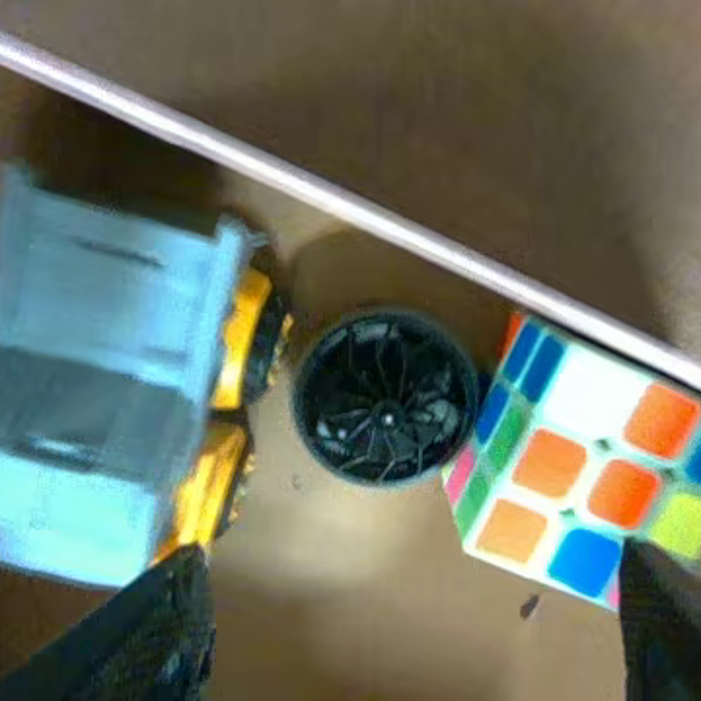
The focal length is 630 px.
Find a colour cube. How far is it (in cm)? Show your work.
Location: (608, 458)
Edges: (550, 584), (648, 370)
Apparent span = sqrt((648 - 550)**2 + (584 - 370)**2) = 235 px
True span ~ 5.7 cm
Distance from the camera = focal length * true span / apparent span = 630 * 5.7 / 235 = 15.3 cm
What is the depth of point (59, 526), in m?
0.121
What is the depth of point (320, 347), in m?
0.173
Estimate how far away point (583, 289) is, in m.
0.199
